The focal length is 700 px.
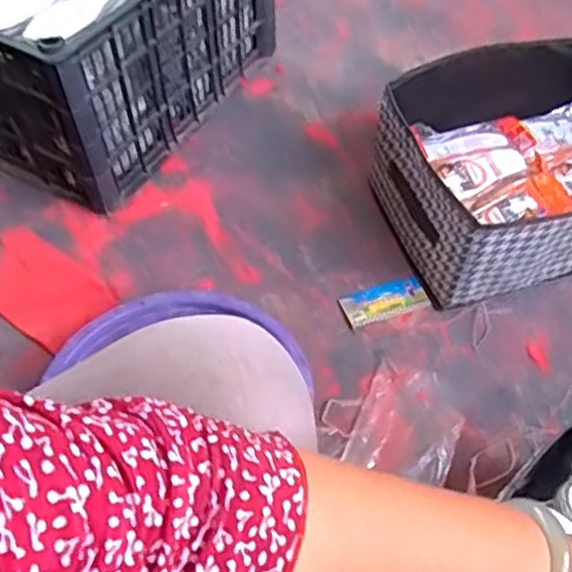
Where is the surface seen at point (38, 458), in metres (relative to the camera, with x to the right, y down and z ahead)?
(-0.080, 0.057, 0.241)

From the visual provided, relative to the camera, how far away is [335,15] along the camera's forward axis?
1.51 m

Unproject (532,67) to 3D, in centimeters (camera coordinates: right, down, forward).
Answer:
(38.6, -33.8, 107.0)

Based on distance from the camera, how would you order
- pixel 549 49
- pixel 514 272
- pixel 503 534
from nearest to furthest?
pixel 503 534
pixel 514 272
pixel 549 49

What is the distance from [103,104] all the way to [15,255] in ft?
0.82

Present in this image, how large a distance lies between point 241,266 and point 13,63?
0.39 meters

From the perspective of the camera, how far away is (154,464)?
0.28 metres

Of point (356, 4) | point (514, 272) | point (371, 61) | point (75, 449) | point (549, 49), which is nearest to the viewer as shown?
point (75, 449)

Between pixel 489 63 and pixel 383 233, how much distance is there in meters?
0.30

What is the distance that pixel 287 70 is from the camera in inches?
50.61

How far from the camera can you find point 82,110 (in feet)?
3.18

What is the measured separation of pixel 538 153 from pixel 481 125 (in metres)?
0.10

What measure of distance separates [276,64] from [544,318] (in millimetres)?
674

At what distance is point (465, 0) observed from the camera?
1.32 meters

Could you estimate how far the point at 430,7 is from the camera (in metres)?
1.32

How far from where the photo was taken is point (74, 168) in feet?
3.57

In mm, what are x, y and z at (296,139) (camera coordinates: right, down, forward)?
(24, -245, 1211)

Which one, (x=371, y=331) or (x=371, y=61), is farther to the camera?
(x=371, y=61)

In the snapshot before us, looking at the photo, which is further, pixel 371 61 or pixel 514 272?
pixel 371 61

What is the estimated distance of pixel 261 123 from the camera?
1.23 m

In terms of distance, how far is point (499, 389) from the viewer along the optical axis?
86.1 centimetres

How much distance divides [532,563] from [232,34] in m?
1.03

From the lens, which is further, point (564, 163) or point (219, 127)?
point (219, 127)
